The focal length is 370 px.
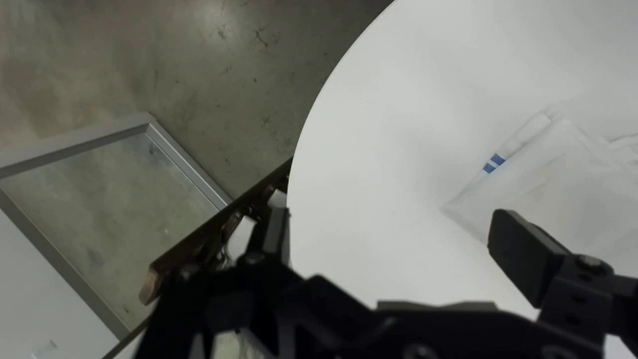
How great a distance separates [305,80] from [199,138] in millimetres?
635

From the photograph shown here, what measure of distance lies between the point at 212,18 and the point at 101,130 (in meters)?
0.64

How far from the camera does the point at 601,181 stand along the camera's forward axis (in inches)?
16.03

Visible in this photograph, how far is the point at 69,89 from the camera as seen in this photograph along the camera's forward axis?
1.96 metres

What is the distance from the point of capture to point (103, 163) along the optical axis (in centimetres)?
204.7

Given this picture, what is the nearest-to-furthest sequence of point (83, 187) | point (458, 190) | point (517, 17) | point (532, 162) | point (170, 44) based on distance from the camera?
point (517, 17) → point (532, 162) → point (458, 190) → point (170, 44) → point (83, 187)

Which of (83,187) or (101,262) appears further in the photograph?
(101,262)

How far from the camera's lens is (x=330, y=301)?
0.09m

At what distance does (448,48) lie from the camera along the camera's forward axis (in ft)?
1.41

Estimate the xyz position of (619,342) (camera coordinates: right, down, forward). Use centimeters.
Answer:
(37.5, 20.3, 45.9)

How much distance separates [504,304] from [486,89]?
301mm

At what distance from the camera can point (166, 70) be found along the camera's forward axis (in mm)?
1616

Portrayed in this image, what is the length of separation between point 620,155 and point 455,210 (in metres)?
0.18

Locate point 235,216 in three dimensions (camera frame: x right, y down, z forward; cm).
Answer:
(-21.7, 9.2, 93.1)

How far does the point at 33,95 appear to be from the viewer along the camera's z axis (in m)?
2.13

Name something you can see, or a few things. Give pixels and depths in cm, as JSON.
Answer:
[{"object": "towel", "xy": [563, 180], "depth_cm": 42.3}]

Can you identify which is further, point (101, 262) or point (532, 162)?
point (101, 262)

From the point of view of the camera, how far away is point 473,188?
0.47 metres
